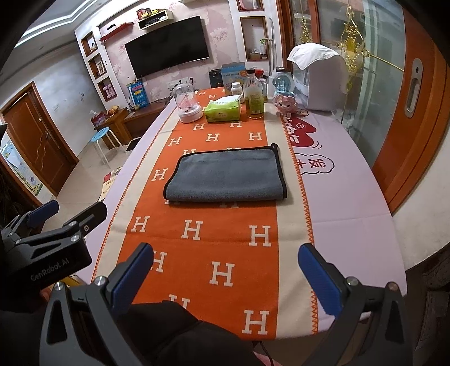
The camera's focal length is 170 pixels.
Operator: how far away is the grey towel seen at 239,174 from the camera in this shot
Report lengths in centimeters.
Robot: 44.0 cm
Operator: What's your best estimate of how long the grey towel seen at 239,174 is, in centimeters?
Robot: 29.8 cm
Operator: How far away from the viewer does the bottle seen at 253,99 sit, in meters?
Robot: 0.560 m
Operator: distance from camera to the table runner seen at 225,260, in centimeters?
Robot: 32.2 cm
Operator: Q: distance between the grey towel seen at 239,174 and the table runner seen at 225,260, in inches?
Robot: 8.6 in
